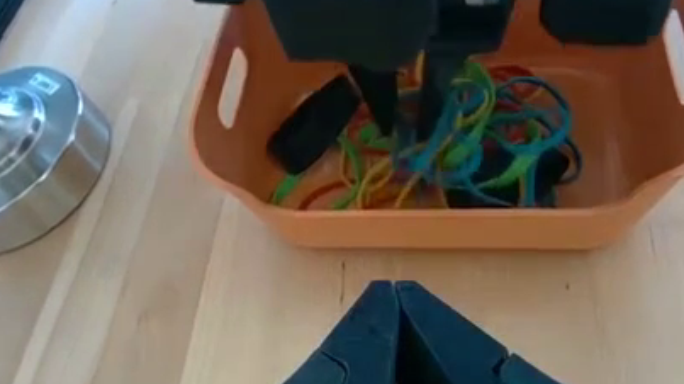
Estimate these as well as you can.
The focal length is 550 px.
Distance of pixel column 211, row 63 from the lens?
~25.1 centimeters.
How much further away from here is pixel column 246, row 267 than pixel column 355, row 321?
~19.5 centimeters.
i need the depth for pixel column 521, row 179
~25.2 centimeters.
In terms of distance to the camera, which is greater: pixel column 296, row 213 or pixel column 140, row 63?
Pixel column 140, row 63.
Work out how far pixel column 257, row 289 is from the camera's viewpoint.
~27.2 centimeters.
